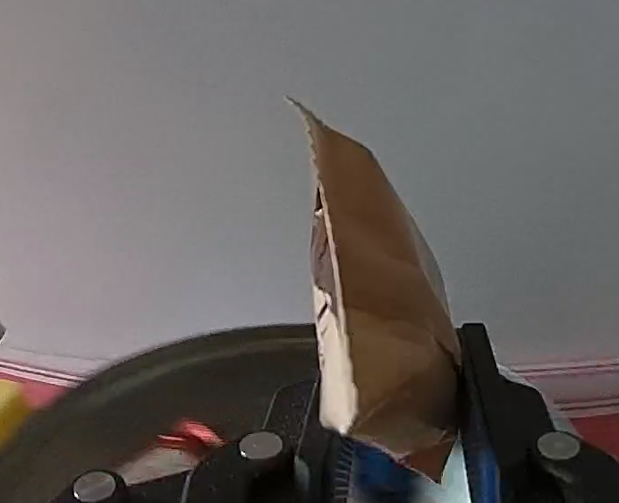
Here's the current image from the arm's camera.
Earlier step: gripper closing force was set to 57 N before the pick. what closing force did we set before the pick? It was set to 57 N.
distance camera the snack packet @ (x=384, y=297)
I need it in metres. Roughly 0.094 m.
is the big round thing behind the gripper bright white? No, it's a dark grey-green colour.
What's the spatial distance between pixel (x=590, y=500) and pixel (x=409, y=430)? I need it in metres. Roughly 0.035 m.
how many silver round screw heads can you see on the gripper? There are three visible.
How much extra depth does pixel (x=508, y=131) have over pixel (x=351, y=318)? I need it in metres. Roughly 0.216 m.
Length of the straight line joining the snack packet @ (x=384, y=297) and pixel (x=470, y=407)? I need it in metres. Roughly 0.026 m.
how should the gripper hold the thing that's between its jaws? Gently, so it doesn't crush or tear.
